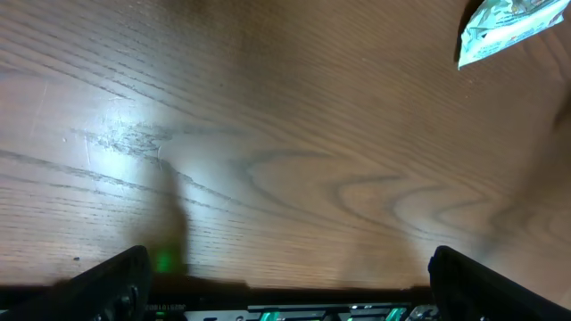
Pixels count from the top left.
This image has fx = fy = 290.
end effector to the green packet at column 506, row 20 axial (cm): 24.0
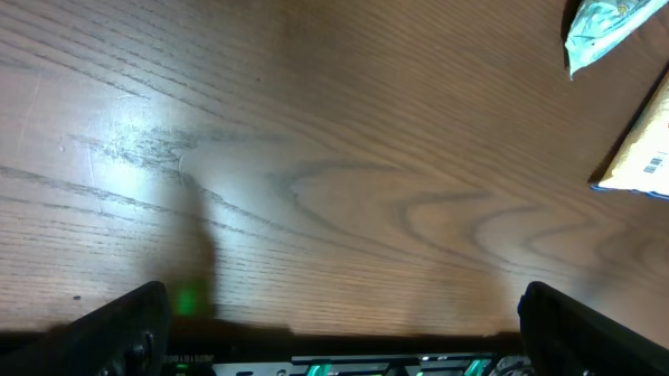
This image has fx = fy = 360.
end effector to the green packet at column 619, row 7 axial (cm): 22.9
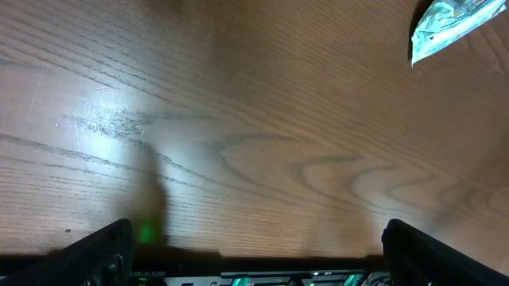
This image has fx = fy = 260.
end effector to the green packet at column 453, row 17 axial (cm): 24.4
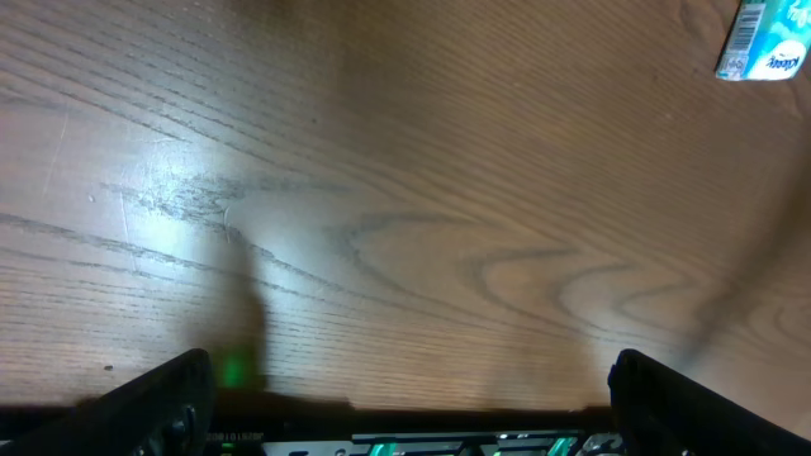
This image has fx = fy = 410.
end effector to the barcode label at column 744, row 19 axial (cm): 26.2
